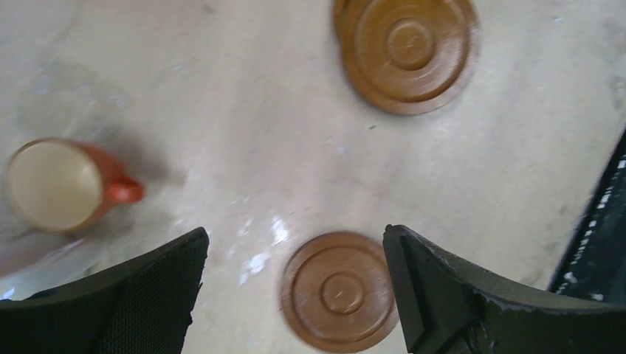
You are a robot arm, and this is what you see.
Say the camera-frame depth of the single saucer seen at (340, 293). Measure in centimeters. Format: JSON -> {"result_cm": 27.7}
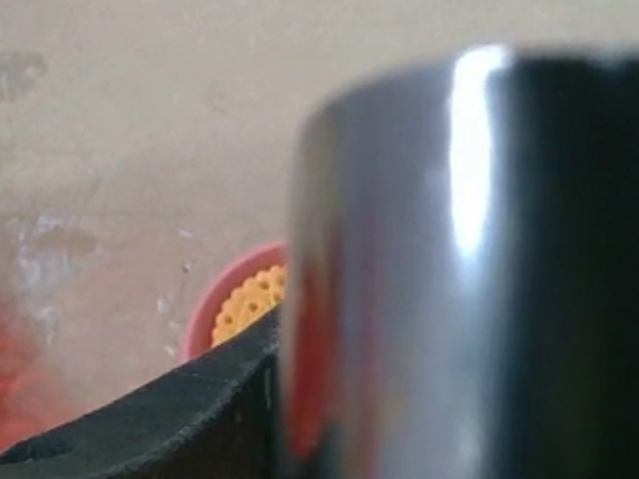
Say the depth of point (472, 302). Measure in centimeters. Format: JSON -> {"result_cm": 8.3}
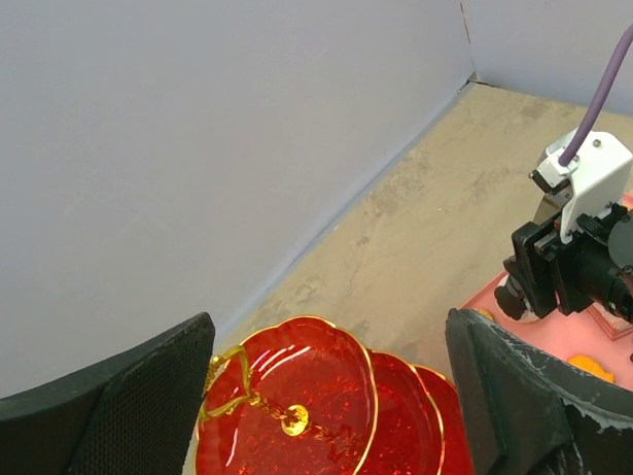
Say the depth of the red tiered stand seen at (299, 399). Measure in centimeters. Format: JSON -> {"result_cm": 35.6}
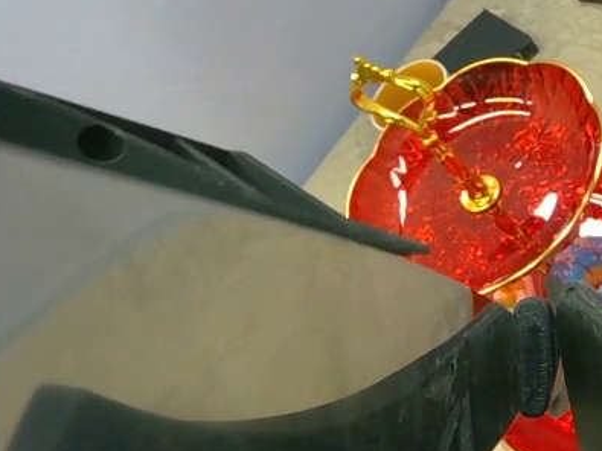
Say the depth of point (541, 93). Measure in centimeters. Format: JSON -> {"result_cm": 34.8}
